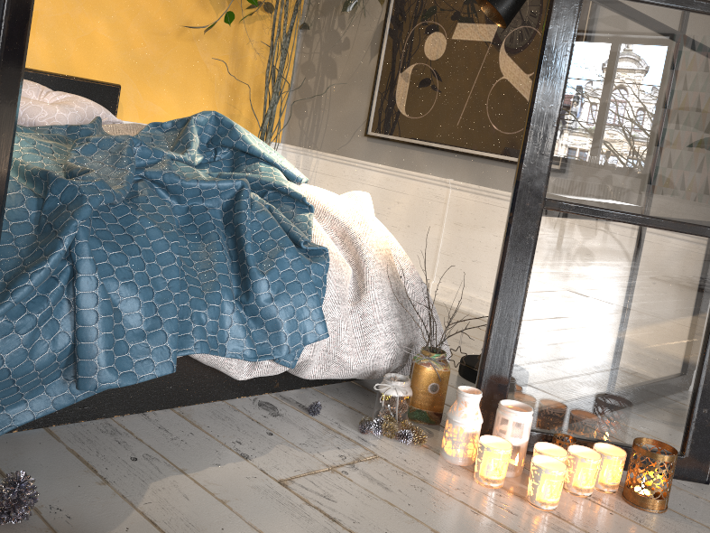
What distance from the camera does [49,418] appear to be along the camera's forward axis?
5.94 ft

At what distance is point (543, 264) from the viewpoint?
6.68 ft

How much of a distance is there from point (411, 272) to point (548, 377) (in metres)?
0.62

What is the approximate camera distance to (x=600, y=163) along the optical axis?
6.53ft

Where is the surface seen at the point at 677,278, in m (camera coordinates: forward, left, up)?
(2.03, -0.83, -0.03)

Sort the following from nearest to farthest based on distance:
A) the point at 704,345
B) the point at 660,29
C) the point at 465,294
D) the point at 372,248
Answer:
the point at 660,29 < the point at 704,345 < the point at 372,248 < the point at 465,294

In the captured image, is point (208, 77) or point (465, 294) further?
point (208, 77)

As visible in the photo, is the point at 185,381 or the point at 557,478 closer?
the point at 557,478

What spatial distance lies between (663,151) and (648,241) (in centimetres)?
23

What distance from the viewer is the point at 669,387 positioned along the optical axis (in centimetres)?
208

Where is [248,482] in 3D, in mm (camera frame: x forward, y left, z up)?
(1724, 221, -447)

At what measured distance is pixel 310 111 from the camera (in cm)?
464

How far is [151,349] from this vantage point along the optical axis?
1.75 metres

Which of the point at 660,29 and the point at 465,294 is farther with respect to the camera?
the point at 465,294

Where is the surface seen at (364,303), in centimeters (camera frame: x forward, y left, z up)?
(226, -3, -10)

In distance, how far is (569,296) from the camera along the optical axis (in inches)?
80.7

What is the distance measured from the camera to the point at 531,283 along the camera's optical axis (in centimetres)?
205

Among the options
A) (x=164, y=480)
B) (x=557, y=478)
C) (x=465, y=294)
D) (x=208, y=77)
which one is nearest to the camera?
(x=164, y=480)

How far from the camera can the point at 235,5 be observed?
4.34 metres

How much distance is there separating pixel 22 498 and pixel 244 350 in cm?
66

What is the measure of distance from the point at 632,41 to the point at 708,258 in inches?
23.2

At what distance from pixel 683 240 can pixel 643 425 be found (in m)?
0.49

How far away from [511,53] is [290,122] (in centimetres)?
161
